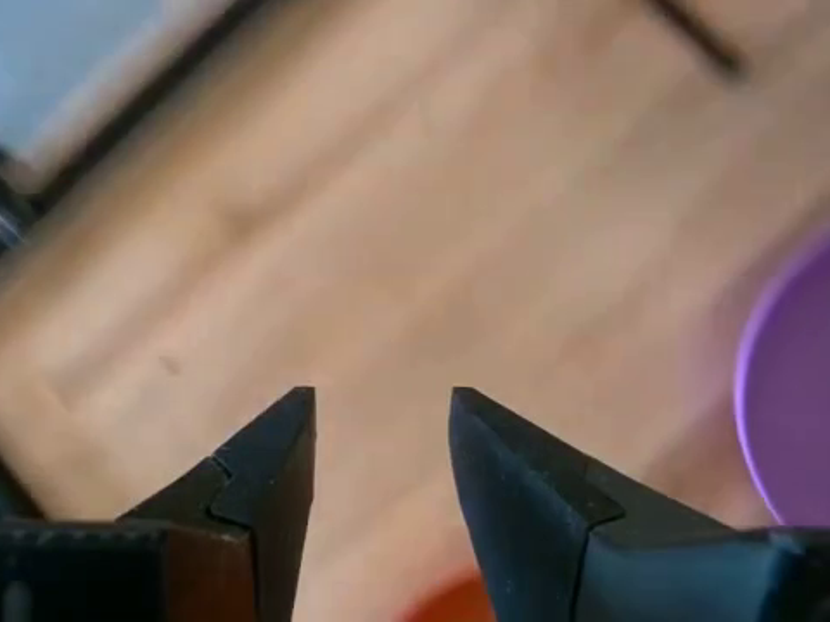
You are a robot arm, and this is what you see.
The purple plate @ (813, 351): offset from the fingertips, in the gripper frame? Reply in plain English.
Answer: Shift 22.4 cm right, 5.5 cm down and 15.6 cm forward.
